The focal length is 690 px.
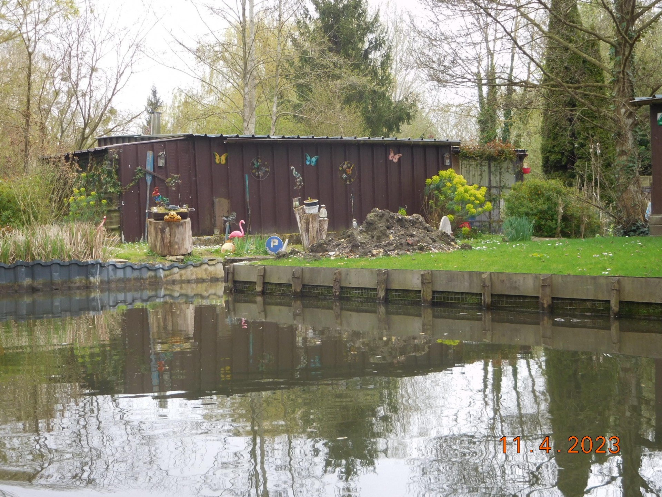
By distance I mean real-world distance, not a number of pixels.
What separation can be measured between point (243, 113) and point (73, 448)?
25619 mm

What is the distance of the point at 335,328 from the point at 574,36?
1056 centimetres

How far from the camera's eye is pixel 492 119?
89.4 feet

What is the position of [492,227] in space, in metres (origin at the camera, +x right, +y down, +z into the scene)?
(5.40, -0.70, 23.17)

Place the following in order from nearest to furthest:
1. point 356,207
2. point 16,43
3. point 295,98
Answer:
point 356,207 < point 16,43 < point 295,98

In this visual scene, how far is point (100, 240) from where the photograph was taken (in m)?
16.2

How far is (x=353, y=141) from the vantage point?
72.4 feet

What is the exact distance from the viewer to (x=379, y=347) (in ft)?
27.1

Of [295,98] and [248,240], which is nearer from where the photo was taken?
[248,240]

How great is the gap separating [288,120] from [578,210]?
2066cm

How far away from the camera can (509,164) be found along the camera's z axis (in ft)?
78.6

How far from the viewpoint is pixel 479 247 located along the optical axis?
52.0 ft

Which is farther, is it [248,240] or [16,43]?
[16,43]

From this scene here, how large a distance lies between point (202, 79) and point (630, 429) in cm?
2676

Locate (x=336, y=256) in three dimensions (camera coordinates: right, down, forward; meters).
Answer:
(0.13, 0.19, 15.42)

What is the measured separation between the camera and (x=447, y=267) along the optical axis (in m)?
12.6

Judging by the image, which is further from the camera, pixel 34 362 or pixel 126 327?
pixel 126 327

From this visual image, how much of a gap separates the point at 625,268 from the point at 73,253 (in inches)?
459

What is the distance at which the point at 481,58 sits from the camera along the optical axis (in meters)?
16.9

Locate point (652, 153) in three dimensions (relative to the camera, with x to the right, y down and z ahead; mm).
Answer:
(7087, -2086, 15297)

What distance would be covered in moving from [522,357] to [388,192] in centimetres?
1580

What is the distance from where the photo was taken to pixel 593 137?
22469mm

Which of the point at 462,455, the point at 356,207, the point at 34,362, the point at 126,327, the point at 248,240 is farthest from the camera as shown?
the point at 356,207
